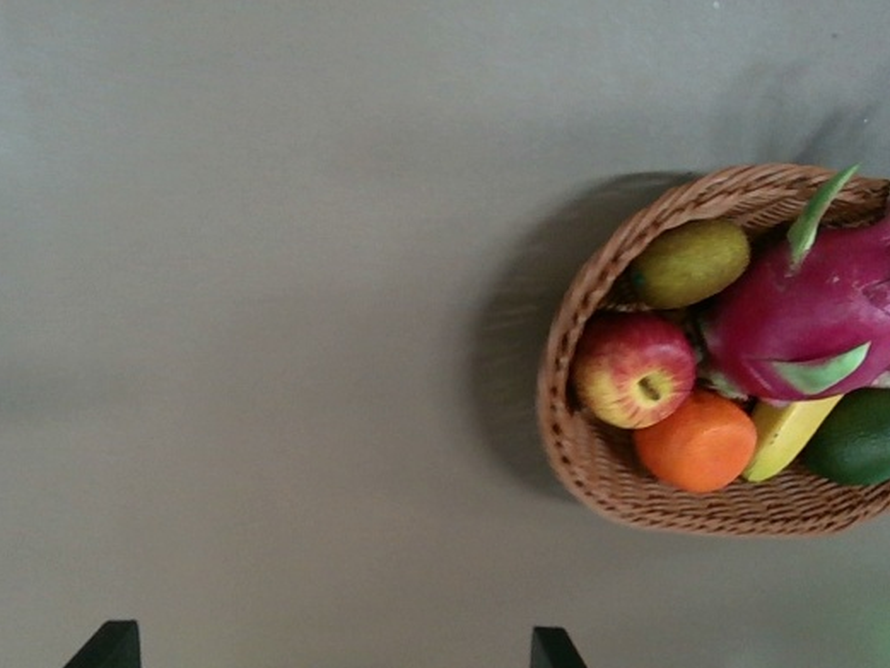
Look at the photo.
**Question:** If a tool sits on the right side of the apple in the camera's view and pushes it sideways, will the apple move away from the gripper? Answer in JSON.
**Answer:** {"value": "no"}

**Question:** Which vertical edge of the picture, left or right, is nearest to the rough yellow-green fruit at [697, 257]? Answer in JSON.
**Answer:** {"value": "right"}

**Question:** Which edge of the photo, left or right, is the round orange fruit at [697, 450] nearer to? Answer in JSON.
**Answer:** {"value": "right"}

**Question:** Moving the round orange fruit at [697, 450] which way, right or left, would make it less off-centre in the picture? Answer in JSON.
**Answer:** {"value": "left"}

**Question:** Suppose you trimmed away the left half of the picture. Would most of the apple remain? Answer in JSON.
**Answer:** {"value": "yes"}

